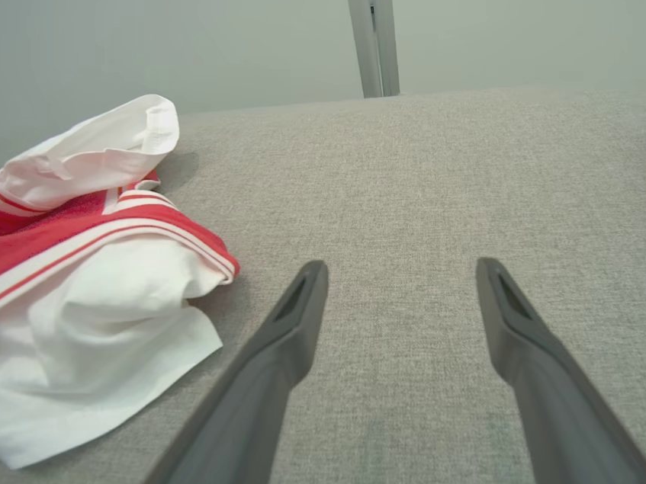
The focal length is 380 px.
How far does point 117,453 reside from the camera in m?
0.171

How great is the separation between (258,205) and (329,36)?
0.487 meters

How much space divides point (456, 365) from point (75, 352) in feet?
0.547

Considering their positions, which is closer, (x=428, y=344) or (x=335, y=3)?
(x=428, y=344)

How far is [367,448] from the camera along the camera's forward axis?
0.478 ft

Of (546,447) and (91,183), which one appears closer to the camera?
(546,447)

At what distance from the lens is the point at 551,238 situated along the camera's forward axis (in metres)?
0.192

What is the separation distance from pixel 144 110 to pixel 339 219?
189 mm

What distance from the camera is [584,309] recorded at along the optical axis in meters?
0.159

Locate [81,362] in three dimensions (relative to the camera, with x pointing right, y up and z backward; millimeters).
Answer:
(-106, -54, -182)

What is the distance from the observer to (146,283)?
0.182 m

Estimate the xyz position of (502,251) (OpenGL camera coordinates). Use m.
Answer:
(0.098, -0.005, -0.194)

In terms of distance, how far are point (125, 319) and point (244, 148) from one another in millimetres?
203

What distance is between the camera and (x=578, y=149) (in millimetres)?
246

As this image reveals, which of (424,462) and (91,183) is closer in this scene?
(424,462)

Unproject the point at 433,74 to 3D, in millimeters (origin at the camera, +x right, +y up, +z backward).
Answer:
(193, 296, -639)

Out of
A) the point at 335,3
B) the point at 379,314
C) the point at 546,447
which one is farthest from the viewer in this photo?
the point at 335,3

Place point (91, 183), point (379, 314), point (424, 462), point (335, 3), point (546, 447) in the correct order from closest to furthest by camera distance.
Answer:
1. point (546, 447)
2. point (424, 462)
3. point (379, 314)
4. point (91, 183)
5. point (335, 3)

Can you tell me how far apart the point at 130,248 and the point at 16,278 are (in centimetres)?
5.0

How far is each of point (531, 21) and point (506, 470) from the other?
0.655 metres

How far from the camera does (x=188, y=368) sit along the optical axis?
188 mm

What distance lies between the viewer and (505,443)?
0.436 ft

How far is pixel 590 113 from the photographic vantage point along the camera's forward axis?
280 millimetres
